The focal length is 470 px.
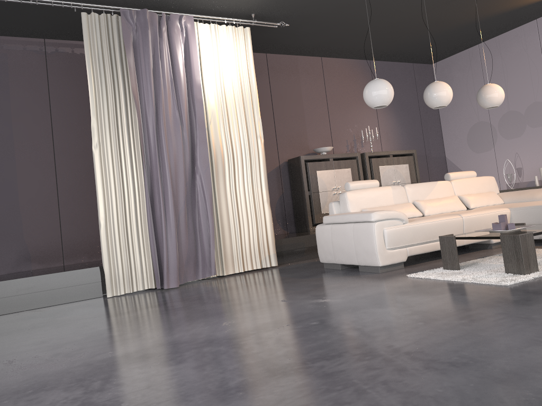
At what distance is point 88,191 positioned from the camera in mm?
5617

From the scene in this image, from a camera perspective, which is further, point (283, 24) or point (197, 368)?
point (283, 24)

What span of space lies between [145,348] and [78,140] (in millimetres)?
3835

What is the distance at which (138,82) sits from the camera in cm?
477

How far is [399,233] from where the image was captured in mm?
4118

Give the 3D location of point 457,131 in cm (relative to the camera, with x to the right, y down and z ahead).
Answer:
(330, -86, 828)

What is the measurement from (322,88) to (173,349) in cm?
572

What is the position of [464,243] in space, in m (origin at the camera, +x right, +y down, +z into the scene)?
(1.87, 0.61, 4.53)

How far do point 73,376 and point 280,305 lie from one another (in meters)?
1.43

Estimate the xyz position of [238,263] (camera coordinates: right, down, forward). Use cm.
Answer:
(-36, 92, 517)

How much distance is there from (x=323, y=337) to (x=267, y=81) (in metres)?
5.21

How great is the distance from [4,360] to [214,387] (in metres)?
1.49

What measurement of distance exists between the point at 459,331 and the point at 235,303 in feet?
5.74

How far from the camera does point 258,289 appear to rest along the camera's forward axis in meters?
3.95

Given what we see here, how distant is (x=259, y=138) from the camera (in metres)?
5.48

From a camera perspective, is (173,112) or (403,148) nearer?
(173,112)

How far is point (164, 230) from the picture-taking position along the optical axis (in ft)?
15.2

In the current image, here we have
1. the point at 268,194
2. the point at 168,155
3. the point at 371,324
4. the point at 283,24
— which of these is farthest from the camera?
the point at 283,24

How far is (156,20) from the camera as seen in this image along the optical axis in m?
4.88

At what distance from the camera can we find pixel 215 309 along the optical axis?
3290mm

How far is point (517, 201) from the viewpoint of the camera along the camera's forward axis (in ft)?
17.9

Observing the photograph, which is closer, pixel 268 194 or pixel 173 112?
pixel 173 112

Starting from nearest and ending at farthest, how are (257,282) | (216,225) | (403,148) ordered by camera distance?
(257,282) < (216,225) < (403,148)
